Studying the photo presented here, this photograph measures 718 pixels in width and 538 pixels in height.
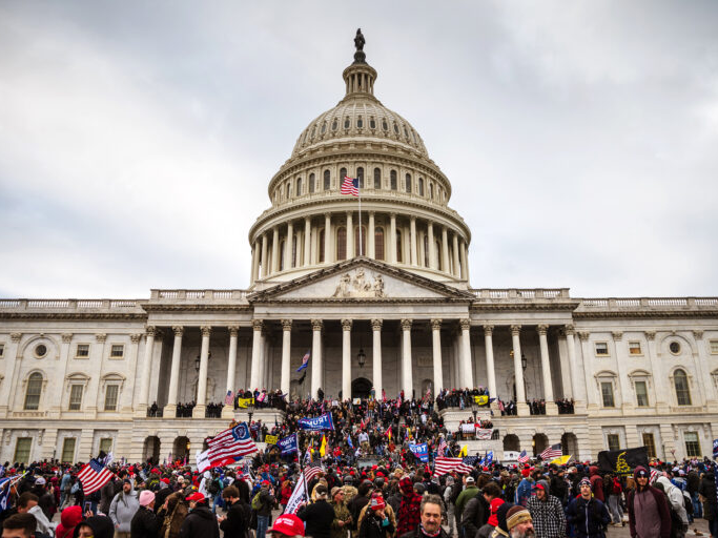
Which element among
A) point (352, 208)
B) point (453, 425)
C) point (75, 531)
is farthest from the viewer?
point (352, 208)

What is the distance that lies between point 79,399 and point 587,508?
4756cm

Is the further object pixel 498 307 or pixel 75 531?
pixel 498 307

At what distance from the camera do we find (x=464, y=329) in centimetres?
4648

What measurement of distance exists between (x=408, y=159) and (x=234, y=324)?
31077mm

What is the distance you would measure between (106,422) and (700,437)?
157 ft

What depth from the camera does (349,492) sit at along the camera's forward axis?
11063 mm

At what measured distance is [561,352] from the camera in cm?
4892

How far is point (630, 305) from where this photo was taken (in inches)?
2039

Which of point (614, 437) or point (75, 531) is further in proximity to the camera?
point (614, 437)

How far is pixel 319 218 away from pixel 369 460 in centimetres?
3725

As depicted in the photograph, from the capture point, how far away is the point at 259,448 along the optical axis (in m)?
34.7

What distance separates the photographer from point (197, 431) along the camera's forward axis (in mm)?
42991

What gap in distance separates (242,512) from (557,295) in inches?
1744

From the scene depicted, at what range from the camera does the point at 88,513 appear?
911 cm

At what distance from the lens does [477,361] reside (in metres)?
50.9

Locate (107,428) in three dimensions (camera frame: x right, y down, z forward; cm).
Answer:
(-2013, 1276, 4777)

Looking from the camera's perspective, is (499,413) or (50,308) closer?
(499,413)

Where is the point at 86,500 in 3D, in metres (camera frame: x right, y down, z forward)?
(-8.10, 6.89, 17.73)

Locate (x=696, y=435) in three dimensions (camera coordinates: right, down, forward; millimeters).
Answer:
(27363, 13505, 48369)

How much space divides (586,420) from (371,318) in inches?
706

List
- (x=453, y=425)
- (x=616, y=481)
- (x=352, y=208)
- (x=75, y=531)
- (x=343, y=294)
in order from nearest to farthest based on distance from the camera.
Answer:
(x=75, y=531)
(x=616, y=481)
(x=453, y=425)
(x=343, y=294)
(x=352, y=208)

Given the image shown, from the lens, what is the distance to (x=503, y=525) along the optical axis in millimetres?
9792
